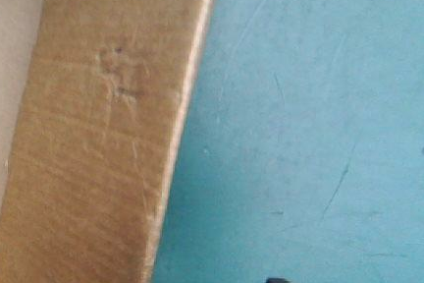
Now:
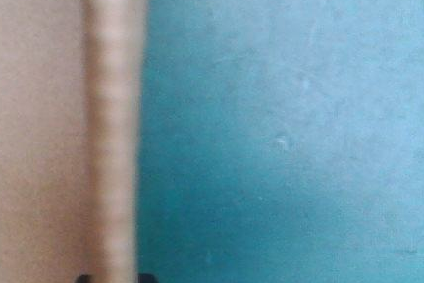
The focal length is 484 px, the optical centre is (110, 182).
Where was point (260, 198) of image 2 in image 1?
[196, 183]
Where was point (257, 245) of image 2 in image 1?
[195, 211]
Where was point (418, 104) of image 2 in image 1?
[276, 130]
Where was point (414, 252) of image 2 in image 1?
[281, 213]
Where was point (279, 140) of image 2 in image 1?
[204, 150]
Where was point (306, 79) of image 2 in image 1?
[217, 117]
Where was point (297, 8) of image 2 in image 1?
[211, 79]
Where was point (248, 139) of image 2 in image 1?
[188, 149]
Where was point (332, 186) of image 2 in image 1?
[234, 176]
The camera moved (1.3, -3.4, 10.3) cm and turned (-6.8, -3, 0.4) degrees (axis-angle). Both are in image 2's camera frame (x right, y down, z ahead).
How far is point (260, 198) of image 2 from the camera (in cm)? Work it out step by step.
Same point in image 1: (196, 183)
Lens distortion: small
Without the rotation = (196, 183) rotated by (6.8, 3, -0.4) degrees = (223, 124)
Parallax in y = 124 − 198 = -74 px
Pixels from centre = 124 − 182 = -58 px
Depth = (focal length × move down − pixels from centre × move ahead) / parallax = (484 × (-3.4) − (-58) × 10.3) / (-74) = (-1645.6 − (-597.4)) / (-74) = -1048.2 / (-74) = 14.2 cm
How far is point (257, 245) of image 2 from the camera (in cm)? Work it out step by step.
Same point in image 1: (195, 211)
Lens distortion: small
Without the rotation = (195, 211) rotated by (6.8, 3, -0.4) degrees = (221, 153)
Parallax in y = 153 − 245 = -92 px
Pixels from centre = 153 − 182 = -29 px
Depth = (focal length × move down − pixels from centre × move ahead) / parallax = (484 × (-3.4) − (-29) × 10.3) / (-92) = (-1645.6 − (-298.7)) / (-92) = -1346.9 / (-92) = 14.6 cm
